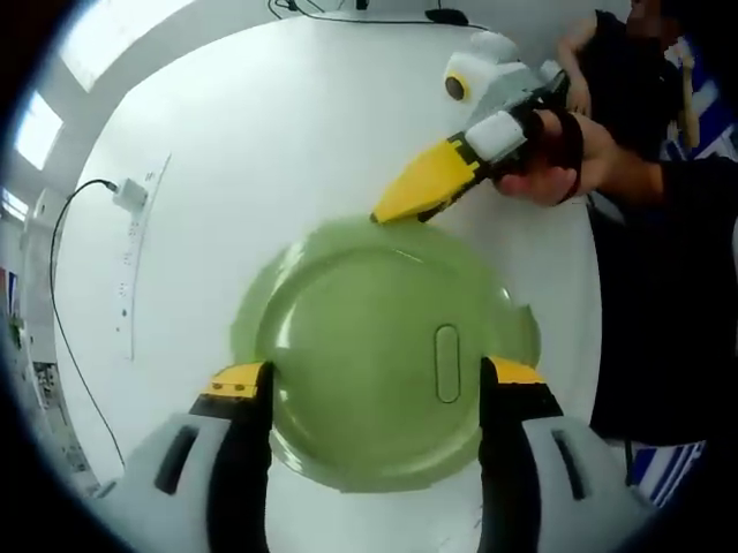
Question: What's the straight distance from the white tabletop seen at (x=265, y=139) over to the round green lid seen at (x=386, y=357) in mm? Use a full sentence.
Answer: The estimated distance from the round green lid seen at (x=386, y=357) to the white tabletop seen at (x=265, y=139) is 258 mm.

Question: Estimate depth: the round green lid seen at (x=386, y=357). Answer in mm. Use a full sentence.
Answer: The depth of the round green lid seen at (x=386, y=357) is 116 mm.

Question: Can you tell me whether pixel (x=181, y=307) or the white tabletop seen at (x=265, y=139) is closer to the camera? Use a full sentence.
Answer: Comparing pixel (x=181, y=307) and the white tabletop seen at (x=265, y=139), the smaller distance from the camera belongs to pixel (x=181, y=307).

Question: depth from camera for pixel (x=483, y=135)
Answer in mm. Use a full sentence.
Answer: The distance from the camera to pixel (x=483, y=135) comes out to 105 mm.

Question: Hey, which is nearer the camera, pixel (x=265, y=375) or pixel (x=257, y=271)? Use a full sentence.
Answer: Of the two, pixel (x=265, y=375) and pixel (x=257, y=271), the one nearest the camera is pixel (x=265, y=375).

Question: how far between pixel (x=340, y=63) and pixel (x=257, y=271)
Answer in mm. Tell me briefly.
Answer: Pixel (x=340, y=63) and pixel (x=257, y=271) are 317 mm apart.

